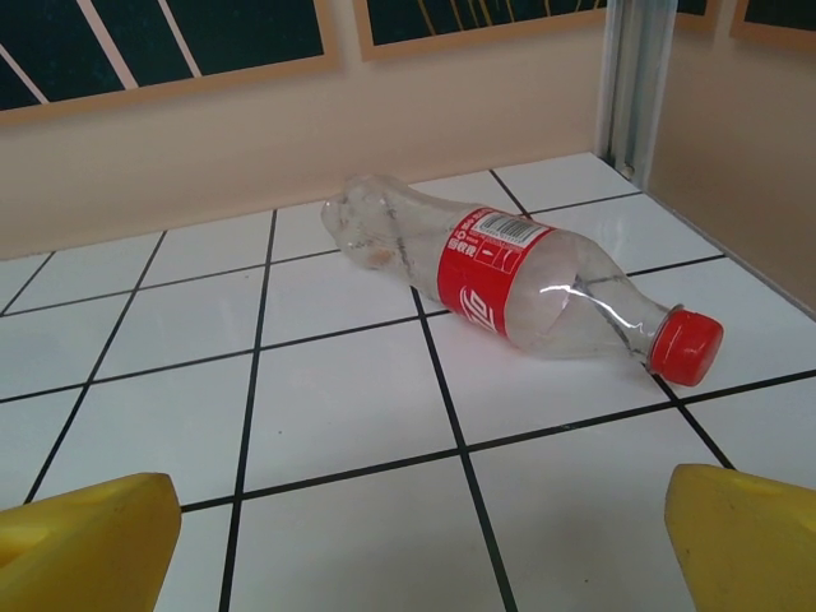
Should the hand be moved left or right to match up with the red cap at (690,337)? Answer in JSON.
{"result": "right"}
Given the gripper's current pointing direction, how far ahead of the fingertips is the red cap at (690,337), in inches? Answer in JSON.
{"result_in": 4.3}
